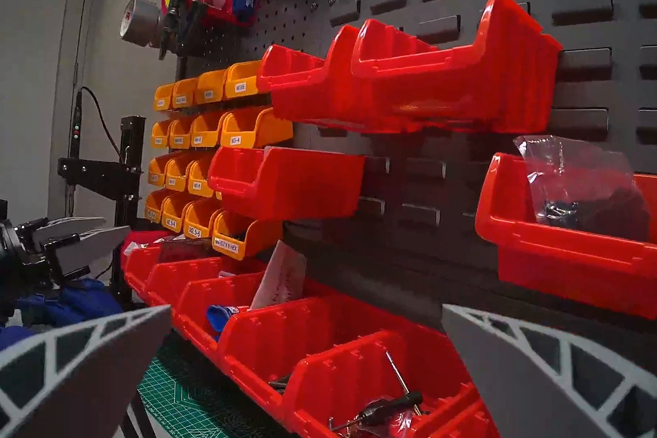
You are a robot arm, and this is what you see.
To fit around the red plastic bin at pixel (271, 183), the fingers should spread 0.074 m.
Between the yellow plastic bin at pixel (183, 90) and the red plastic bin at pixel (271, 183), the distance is 0.436 m.
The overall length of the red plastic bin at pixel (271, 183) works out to 0.176 m.
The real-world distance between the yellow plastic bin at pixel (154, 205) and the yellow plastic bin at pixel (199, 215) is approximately 0.184 m.
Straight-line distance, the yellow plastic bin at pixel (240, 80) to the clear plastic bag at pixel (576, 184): 0.458 m.
